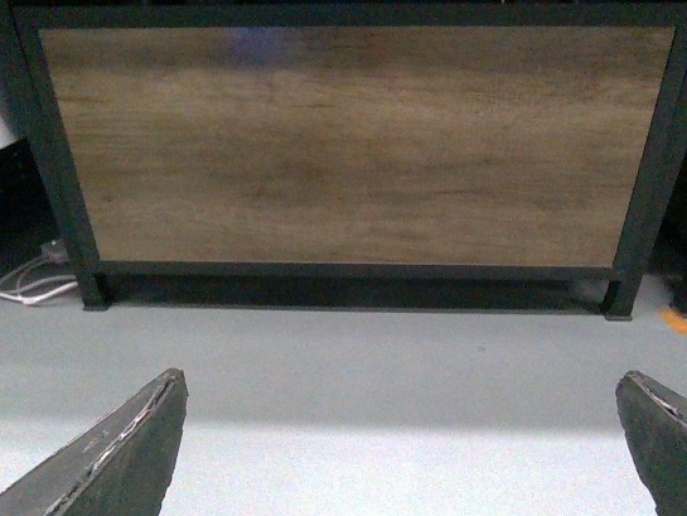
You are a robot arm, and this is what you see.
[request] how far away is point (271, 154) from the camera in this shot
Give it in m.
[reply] 0.833
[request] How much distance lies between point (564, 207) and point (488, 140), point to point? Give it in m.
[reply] 0.183
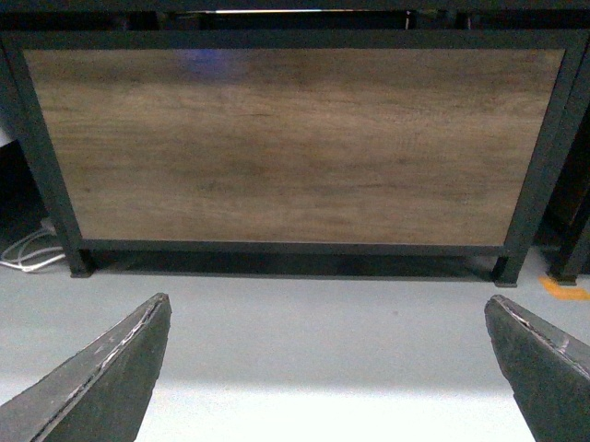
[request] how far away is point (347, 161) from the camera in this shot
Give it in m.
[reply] 0.745
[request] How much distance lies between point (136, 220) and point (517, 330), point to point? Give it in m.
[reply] 0.859
